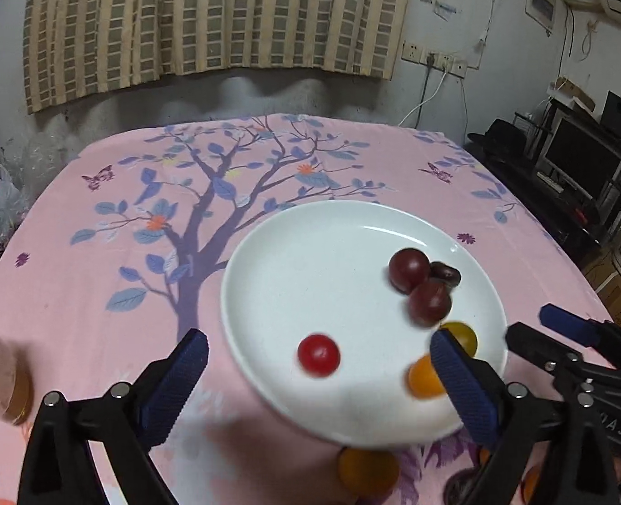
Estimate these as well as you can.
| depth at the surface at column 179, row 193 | 341 mm |
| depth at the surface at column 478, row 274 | 257 mm |
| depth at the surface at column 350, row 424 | 161 mm |
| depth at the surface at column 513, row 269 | 303 mm |
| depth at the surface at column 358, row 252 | 293 mm |
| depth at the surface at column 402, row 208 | 378 mm |
